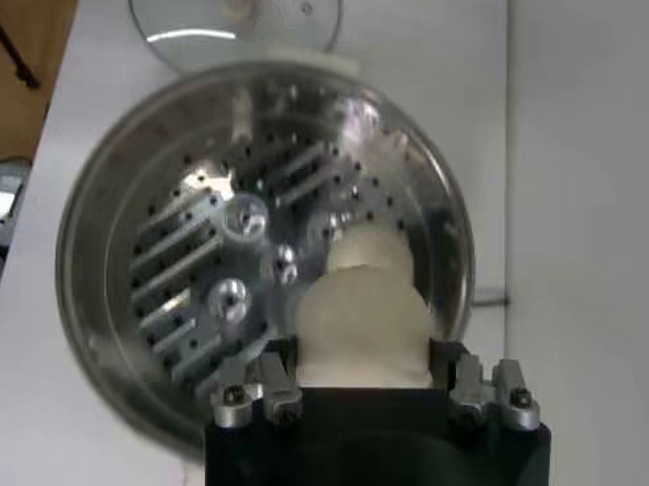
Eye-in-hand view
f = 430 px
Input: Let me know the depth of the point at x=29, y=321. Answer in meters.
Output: roughly 0.484 m
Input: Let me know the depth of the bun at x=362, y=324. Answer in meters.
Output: roughly 0.225 m
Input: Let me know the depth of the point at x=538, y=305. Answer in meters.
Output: roughly 0.492 m
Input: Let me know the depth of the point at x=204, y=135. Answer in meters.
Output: roughly 0.398 m
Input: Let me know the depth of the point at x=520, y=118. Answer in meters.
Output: roughly 0.596 m
